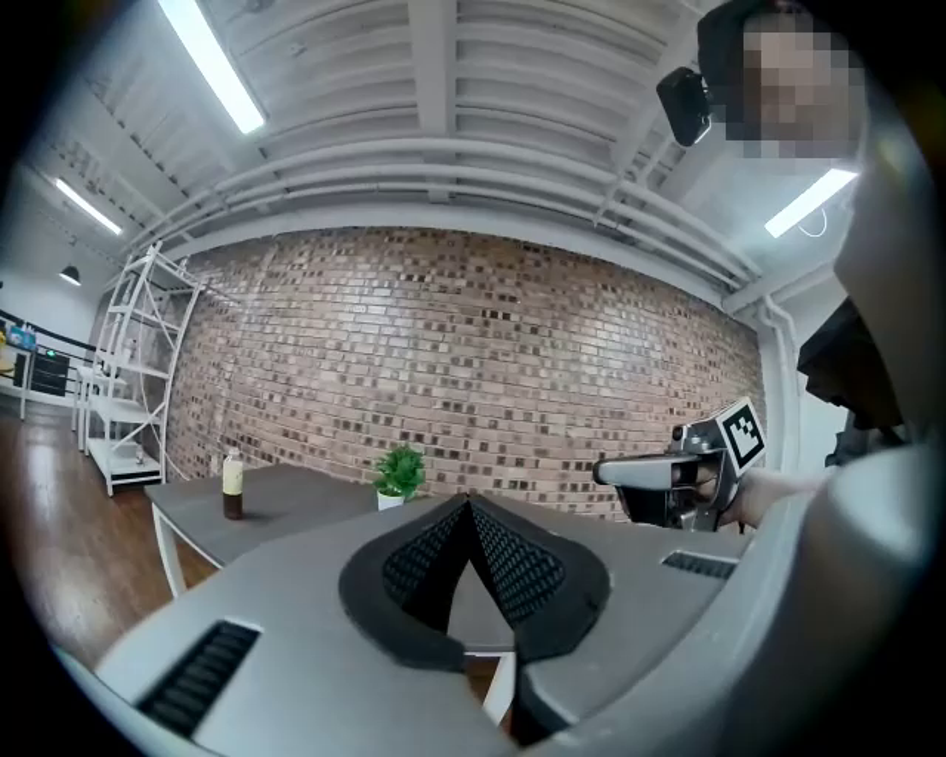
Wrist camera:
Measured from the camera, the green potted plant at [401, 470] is 73.6 cm away.
